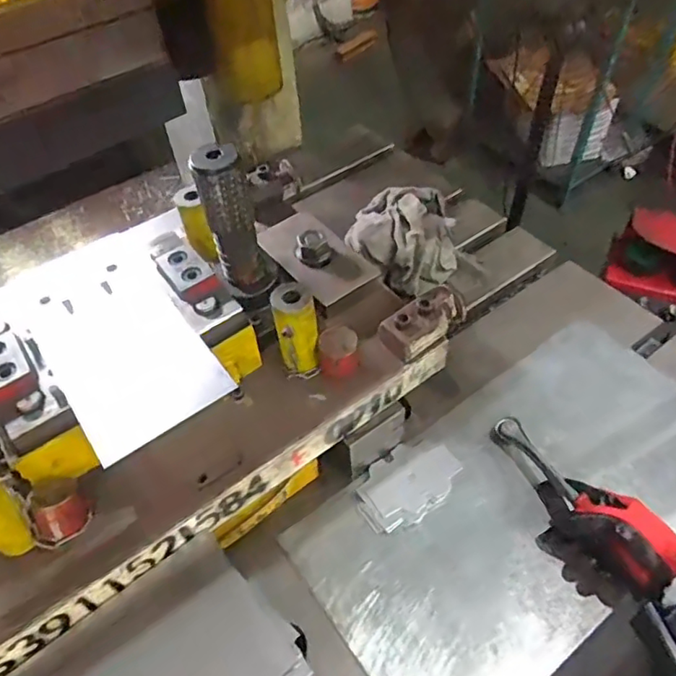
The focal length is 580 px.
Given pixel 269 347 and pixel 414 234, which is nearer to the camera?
pixel 269 347

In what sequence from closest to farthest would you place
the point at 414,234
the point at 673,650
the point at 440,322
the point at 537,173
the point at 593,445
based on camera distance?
the point at 673,650 < the point at 440,322 < the point at 593,445 < the point at 414,234 < the point at 537,173

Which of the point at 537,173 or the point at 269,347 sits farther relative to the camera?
the point at 537,173

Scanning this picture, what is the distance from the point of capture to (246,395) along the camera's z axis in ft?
1.889

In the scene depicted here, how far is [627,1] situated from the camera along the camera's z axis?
6.621 ft

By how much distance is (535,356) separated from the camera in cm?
75.7

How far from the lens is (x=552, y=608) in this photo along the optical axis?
563 millimetres

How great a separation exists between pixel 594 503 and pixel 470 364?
0.790 ft

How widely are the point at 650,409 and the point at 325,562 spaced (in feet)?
1.417

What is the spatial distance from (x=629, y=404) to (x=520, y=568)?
10.12 inches

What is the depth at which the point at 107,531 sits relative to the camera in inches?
20.09

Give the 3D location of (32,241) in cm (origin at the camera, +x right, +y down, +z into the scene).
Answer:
(-70.1, -22.1, 131.8)

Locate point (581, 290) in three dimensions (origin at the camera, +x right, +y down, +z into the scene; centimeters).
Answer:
(37.5, -7.3, 88.5)

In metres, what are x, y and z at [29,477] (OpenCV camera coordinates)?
(-0.273, 0.123, 0.513)

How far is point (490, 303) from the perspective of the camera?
2.860 ft

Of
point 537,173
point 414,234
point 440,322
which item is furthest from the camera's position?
point 537,173

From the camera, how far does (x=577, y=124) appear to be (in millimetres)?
2398

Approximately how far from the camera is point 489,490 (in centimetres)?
63.7

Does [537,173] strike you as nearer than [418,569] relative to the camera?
No

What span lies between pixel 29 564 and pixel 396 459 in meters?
0.378

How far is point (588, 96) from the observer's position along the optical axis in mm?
2270

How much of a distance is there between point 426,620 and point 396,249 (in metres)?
0.479

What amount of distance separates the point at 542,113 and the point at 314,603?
1.431 metres
